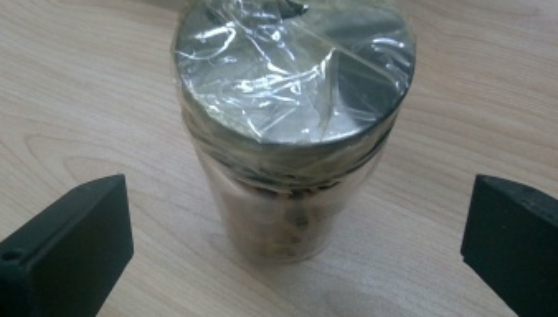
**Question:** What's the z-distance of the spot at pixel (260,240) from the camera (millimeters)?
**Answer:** 119 millimeters

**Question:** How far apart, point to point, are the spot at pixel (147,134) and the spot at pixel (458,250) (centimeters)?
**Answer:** 14.8 centimeters

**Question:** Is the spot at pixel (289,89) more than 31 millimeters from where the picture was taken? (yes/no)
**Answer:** Yes

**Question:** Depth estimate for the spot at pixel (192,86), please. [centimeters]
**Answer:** 6.8 centimeters

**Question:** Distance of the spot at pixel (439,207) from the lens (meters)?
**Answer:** 0.158 meters

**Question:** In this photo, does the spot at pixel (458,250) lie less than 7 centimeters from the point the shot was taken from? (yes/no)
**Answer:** No

